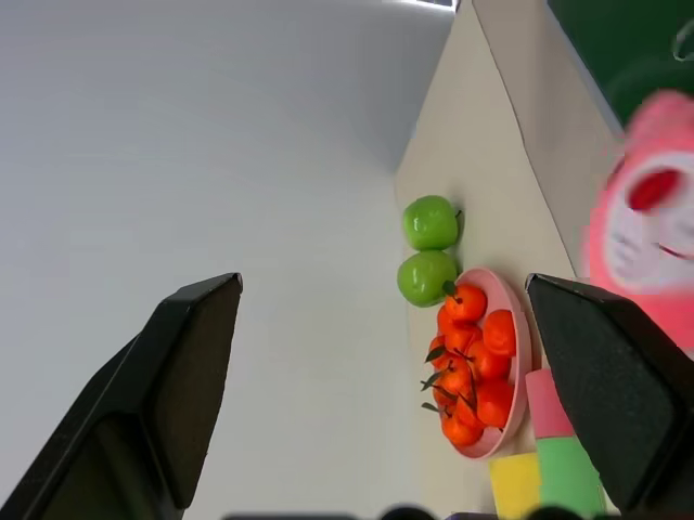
**What is the depth value of the surface at (438, 408)?
[1] 45.8 centimeters
[2] 28.5 centimeters
[3] 17.7 centimeters
[4] 11.0 centimeters**
[1]

**Work out how far the surface at (170, 391) is from the camera's viewpoint.
[1] 3.4 centimeters
[2] 6.5 centimeters**
[2]

**Range to the surface at (483, 355)?
[1] 37.6 centimeters
[2] 78.7 centimeters
[3] 344.4 centimeters
[4] 164.6 centimeters**
[1]

